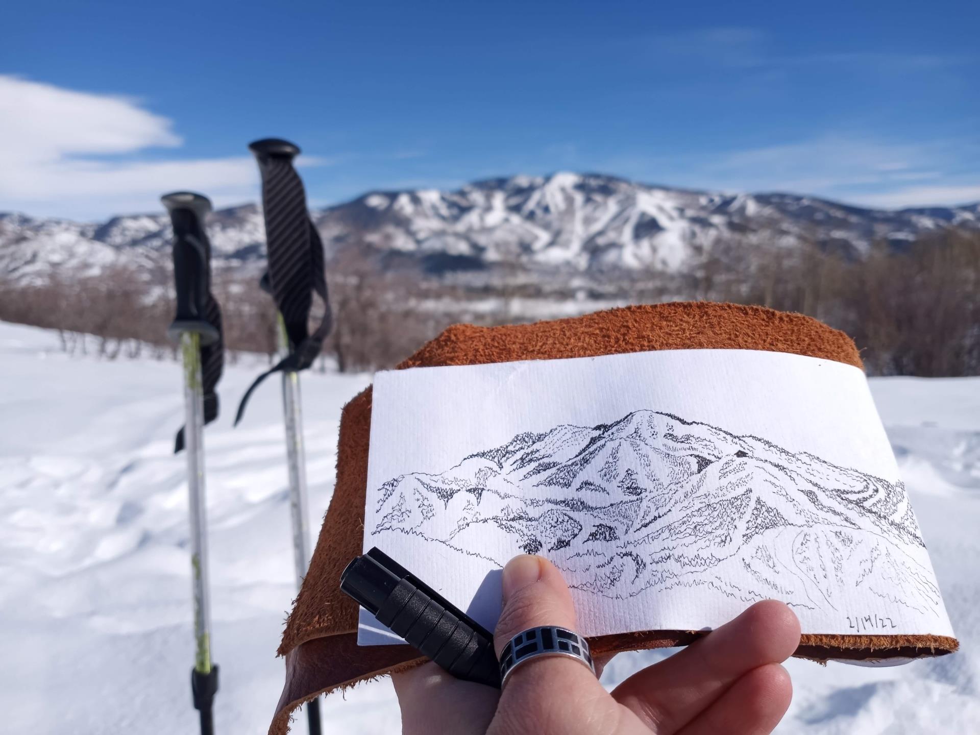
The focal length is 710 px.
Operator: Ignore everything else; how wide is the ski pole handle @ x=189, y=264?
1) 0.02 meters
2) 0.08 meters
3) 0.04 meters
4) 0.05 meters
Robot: 3)
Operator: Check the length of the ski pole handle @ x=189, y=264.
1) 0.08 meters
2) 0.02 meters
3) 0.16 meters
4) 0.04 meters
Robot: 3)
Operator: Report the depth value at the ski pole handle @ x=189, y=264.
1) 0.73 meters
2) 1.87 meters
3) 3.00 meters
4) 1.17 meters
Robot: 1)
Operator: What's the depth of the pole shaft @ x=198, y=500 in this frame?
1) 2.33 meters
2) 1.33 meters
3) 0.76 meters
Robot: 3)
